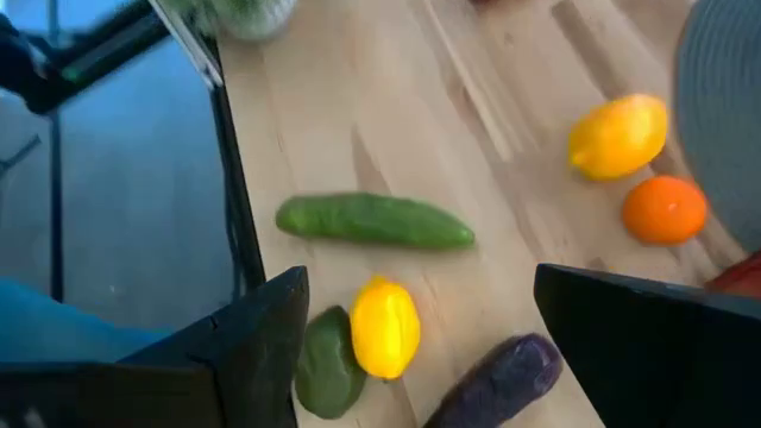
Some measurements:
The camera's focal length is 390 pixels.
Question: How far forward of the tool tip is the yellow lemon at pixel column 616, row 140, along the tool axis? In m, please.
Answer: 0.144 m or so.

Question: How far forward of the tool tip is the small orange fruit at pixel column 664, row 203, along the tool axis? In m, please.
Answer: 0.127 m or so.

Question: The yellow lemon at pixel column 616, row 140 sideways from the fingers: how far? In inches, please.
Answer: Should be 5.2 in to the right.

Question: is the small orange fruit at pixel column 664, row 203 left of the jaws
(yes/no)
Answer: no

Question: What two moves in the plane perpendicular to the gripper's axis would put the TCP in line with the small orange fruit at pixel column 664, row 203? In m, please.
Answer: It's 0.159 m to the right and 0.021 m down.

